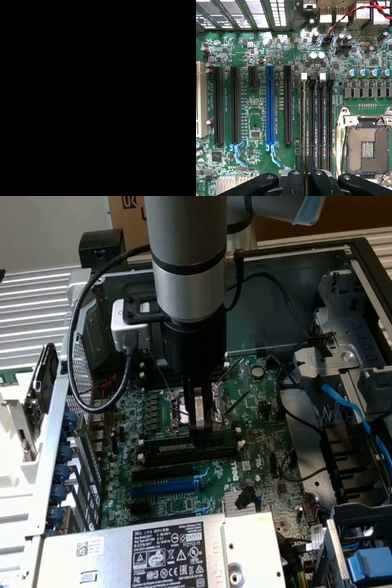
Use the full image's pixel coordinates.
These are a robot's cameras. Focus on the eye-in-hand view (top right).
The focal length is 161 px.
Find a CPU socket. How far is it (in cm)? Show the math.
Position in the image: (368, 149)
Edge pixels: (367, 174), (368, 125)
Size in pixels = sqrt((368 - 367)**2 + (174 - 125)**2) = 49 px
Physical size ~ 5.8 cm
Distance = focal length * physical size / size in pixels = 161 * 5.8 / 49 = 19.1 cm
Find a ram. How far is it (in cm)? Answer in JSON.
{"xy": [303, 118], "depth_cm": 19.0}
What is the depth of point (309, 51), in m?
0.193
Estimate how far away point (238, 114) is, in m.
0.192
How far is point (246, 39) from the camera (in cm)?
19.2
